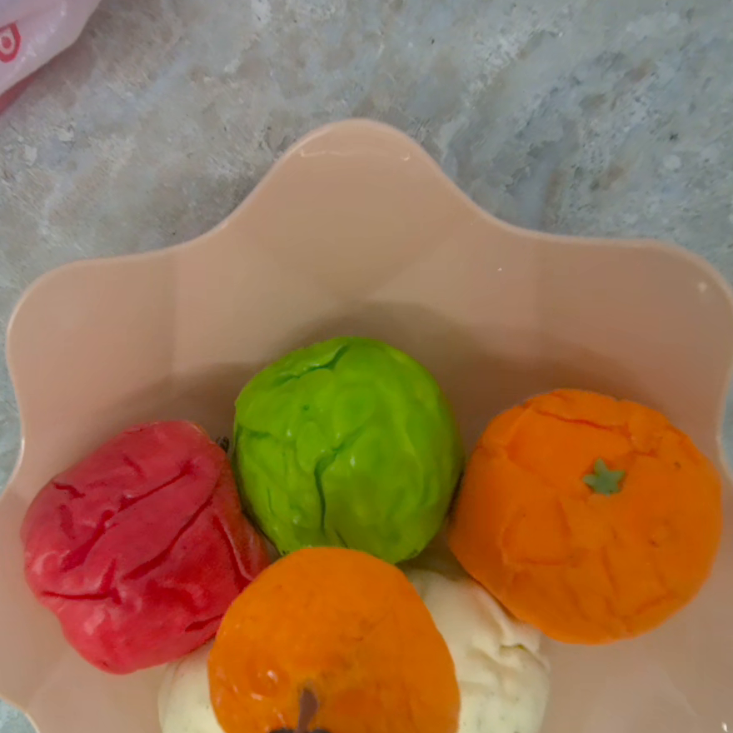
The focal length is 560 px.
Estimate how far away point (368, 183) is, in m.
0.152
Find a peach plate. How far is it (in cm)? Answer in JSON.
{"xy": [320, 228], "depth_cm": 16.4}
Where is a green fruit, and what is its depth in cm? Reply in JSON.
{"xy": [345, 445], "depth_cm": 14.8}
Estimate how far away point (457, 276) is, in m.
0.171
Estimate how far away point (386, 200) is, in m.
0.155
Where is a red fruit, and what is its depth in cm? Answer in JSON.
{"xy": [137, 549], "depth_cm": 15.4}
